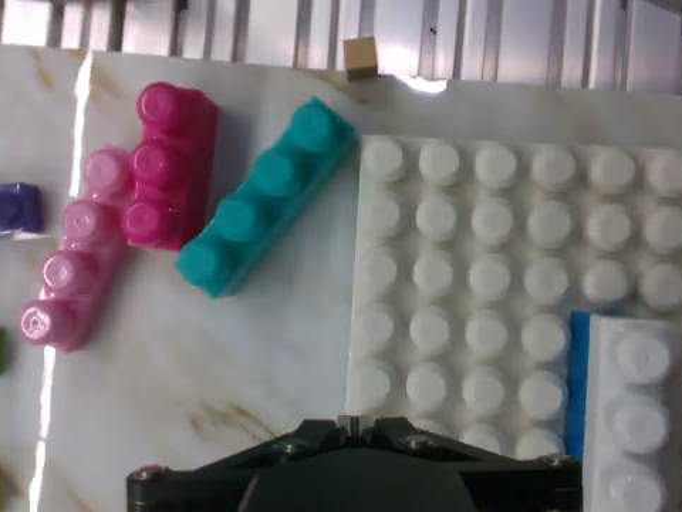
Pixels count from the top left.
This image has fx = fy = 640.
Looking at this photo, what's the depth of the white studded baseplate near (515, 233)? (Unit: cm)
around 36.1 centimetres
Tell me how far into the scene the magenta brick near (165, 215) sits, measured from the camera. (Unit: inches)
around 13.7 inches
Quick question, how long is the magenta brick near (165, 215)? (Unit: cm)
around 8.8 centimetres
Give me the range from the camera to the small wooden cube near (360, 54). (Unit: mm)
around 383 millimetres
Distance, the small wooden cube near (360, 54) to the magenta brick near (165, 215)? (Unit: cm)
around 14.8 centimetres
